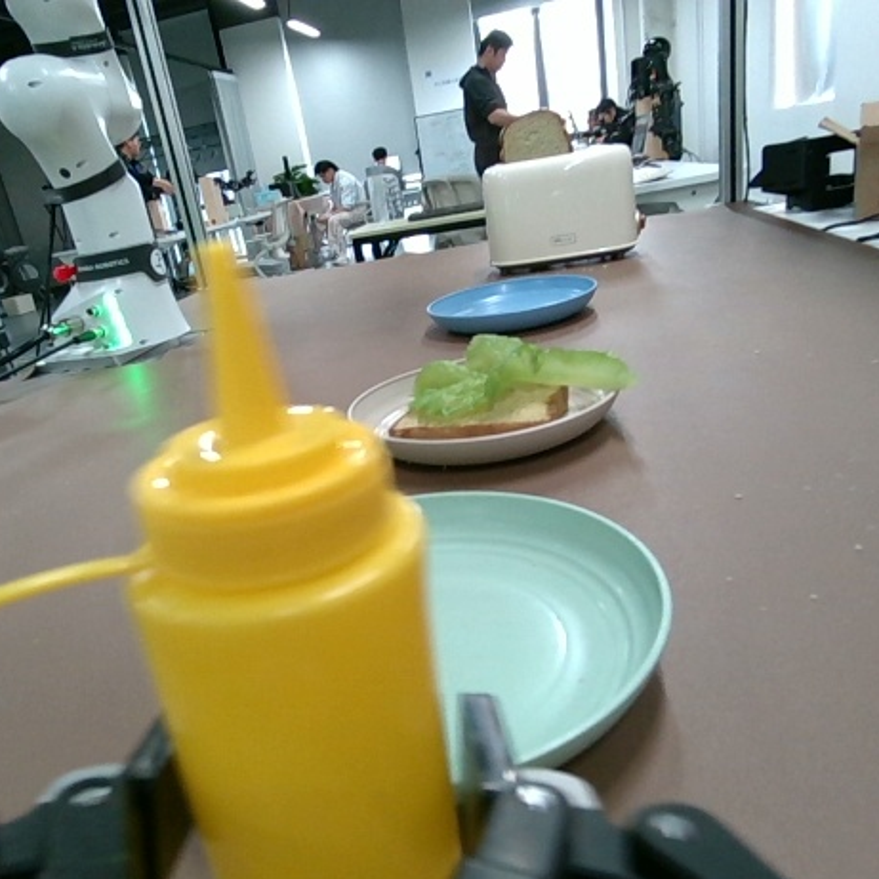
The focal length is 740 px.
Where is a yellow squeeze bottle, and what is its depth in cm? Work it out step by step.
Pixel: (279, 592)
Edges: (132, 602), (424, 569)
Apparent size = √((424 - 132)² + (602 - 569)²) = 294 px
Actual size ≈ 4.0 cm
Depth = focal length × actual size / apparent size = 740 × 4.0 / 294 = 10.1 cm
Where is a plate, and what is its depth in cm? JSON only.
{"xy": [550, 601], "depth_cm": 31.3}
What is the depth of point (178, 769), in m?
0.130
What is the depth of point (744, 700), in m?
0.249
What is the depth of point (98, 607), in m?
0.392
